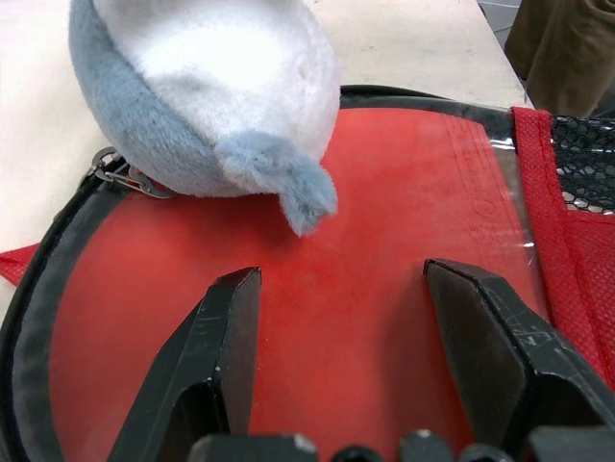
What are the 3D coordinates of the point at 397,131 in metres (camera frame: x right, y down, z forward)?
(0.033, -0.037, 0.136)

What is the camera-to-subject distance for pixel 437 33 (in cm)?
19.8

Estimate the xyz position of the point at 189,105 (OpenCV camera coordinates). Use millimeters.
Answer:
(-27, -29, 86)

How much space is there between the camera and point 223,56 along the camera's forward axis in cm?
8.8

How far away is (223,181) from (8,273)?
0.295 ft

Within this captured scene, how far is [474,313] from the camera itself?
7.7cm

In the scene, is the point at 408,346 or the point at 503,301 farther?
the point at 408,346

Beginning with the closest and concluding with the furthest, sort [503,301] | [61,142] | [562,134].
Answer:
[503,301], [562,134], [61,142]

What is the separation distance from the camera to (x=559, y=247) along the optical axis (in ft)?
0.348

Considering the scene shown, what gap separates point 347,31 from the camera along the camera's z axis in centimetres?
20.7

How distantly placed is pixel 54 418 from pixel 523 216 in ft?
0.466

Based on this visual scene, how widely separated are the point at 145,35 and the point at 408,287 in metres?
0.093

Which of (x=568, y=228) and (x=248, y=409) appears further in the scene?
(x=568, y=228)

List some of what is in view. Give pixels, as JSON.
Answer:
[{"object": "clear panel", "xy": [365, 319]}]

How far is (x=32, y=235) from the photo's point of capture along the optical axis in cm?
13.7

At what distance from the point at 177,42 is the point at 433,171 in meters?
0.086

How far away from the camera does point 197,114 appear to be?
0.086 metres

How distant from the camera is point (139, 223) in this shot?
5.02 inches
